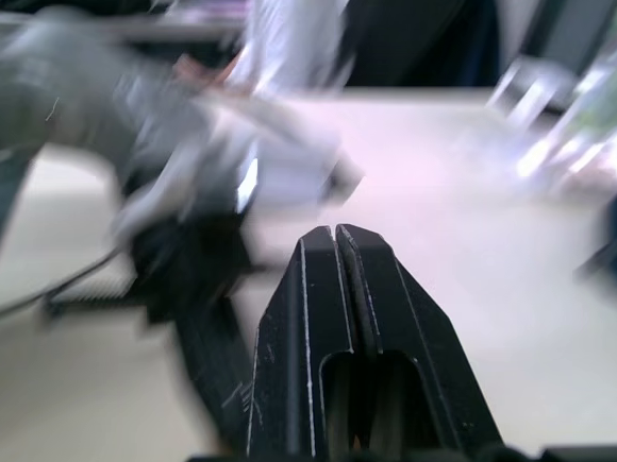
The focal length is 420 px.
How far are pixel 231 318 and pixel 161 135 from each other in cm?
9.9

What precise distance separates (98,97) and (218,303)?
0.120m

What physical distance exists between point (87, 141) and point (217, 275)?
99 mm

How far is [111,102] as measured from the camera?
0.676ft

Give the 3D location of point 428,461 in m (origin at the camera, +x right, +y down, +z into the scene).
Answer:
(0.016, 0.030, 0.054)

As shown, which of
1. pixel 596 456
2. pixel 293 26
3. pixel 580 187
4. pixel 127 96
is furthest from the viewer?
pixel 293 26

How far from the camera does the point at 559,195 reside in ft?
1.539

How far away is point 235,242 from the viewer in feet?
0.675

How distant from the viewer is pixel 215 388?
171mm

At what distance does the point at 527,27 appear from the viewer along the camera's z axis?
2.749 ft

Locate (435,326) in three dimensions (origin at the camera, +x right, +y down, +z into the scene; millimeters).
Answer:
(20, 15, 66)

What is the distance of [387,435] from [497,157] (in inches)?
20.26

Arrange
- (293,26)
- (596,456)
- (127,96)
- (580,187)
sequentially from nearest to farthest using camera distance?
1. (596,456)
2. (127,96)
3. (580,187)
4. (293,26)

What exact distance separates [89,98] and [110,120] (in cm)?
1.4

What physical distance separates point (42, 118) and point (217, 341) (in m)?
0.142

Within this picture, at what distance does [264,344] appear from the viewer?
66 mm

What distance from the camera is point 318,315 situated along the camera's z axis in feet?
0.215

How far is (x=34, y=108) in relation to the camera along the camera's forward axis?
19.9 centimetres

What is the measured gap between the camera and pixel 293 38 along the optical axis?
0.881 m

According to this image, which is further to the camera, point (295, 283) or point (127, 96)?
point (127, 96)

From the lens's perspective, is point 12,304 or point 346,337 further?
point 12,304

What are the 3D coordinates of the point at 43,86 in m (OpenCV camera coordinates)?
(-0.129, -0.070, 0.196)

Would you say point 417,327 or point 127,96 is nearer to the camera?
point 417,327
